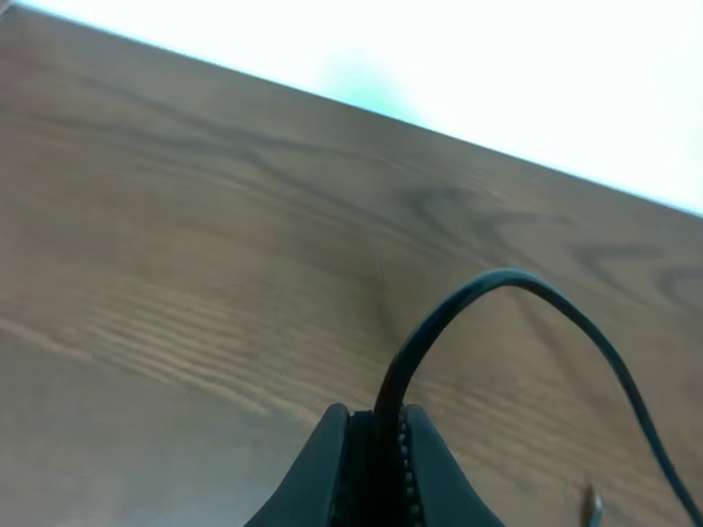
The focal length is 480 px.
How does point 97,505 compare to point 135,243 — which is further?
point 135,243

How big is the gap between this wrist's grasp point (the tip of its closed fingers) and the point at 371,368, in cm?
35.2

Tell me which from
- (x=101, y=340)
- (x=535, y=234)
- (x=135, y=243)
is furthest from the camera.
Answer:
(x=535, y=234)

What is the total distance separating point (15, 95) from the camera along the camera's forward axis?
1.757 ft

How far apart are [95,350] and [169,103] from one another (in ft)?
0.934

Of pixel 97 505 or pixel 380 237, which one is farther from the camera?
pixel 380 237

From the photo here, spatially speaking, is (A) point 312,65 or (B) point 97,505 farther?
(A) point 312,65

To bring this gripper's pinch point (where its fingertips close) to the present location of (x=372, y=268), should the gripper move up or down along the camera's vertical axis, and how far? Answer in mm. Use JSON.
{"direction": "up", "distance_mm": 29}

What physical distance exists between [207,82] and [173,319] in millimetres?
288

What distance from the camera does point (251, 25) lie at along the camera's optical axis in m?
0.505

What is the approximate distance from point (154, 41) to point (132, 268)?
11.35 inches

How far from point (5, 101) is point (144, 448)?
1.339 feet

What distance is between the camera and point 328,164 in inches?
20.86

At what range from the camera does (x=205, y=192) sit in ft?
1.655

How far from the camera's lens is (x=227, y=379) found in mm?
428

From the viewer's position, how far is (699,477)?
1.376 ft

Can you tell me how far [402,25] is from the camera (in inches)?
17.64

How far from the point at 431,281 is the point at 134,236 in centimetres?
29.8

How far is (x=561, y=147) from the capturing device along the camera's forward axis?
20.34 inches

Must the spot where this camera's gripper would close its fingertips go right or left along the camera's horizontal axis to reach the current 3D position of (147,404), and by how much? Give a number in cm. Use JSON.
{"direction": "left", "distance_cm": 17.8}

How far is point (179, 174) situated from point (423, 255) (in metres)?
0.271

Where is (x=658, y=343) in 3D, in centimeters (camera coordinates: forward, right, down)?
(47.2, 31.7, 8.3)

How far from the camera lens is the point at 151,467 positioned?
39.5 cm

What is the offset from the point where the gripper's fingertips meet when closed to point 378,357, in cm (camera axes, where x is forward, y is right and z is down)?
(35.0, 2.2, 5.5)

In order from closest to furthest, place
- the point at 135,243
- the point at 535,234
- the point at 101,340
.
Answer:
the point at 101,340 → the point at 135,243 → the point at 535,234

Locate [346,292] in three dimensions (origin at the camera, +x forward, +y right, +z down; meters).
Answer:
(0.470, -0.004, 0.028)

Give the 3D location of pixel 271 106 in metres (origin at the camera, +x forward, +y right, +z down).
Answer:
(0.557, -0.092, -0.183)
